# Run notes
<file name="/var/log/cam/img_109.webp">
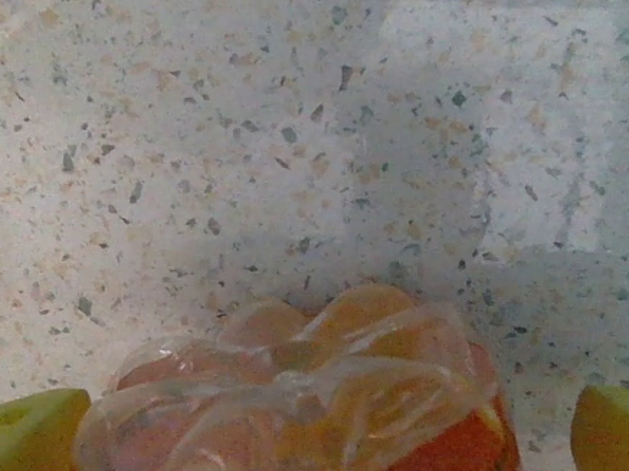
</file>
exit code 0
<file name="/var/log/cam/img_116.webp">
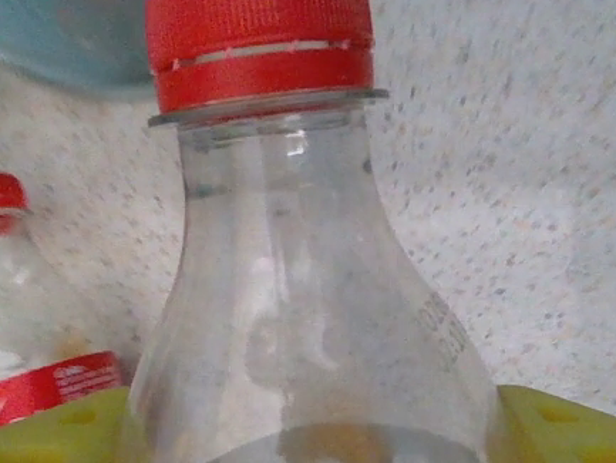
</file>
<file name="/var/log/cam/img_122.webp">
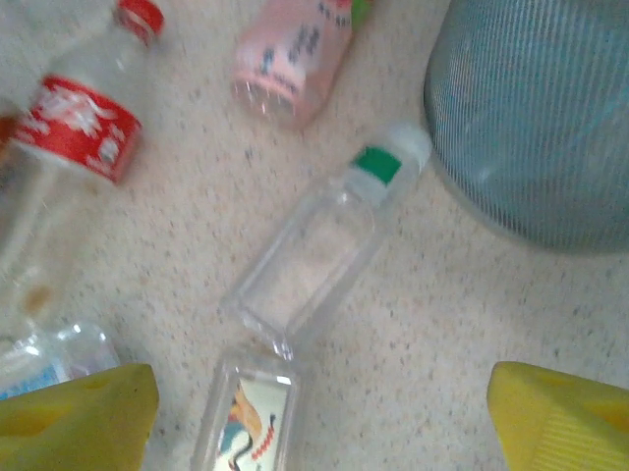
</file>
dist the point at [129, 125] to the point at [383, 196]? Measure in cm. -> It's about 17.0 centimetres.
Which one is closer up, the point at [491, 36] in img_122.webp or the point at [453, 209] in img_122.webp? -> The point at [491, 36] in img_122.webp is the nearer one.
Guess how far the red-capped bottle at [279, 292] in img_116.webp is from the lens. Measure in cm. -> Its depth is about 6.5 centimetres.
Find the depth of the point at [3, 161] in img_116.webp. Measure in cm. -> I'd estimate 26.3 centimetres.
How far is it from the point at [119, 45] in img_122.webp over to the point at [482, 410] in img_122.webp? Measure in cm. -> About 34.3 centimetres, straight-line.
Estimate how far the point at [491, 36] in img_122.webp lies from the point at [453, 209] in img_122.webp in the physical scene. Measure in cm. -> 12.7 centimetres or so.
